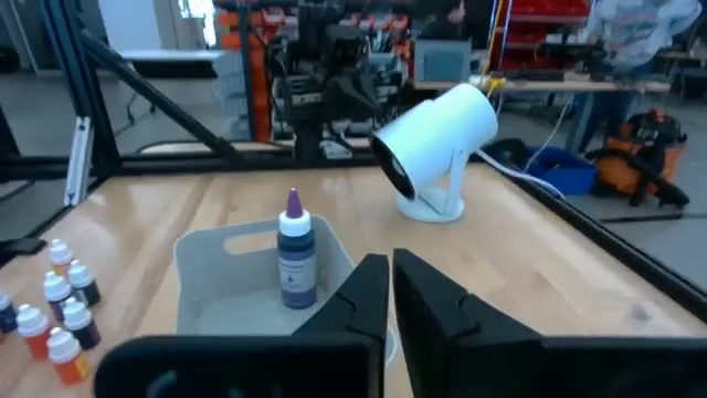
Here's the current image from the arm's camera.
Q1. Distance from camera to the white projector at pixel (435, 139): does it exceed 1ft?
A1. Yes

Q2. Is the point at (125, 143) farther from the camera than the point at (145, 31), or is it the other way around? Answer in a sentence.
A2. The point at (145, 31) is further.

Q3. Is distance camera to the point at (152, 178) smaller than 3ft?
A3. Yes

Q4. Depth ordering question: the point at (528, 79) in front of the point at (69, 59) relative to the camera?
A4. No

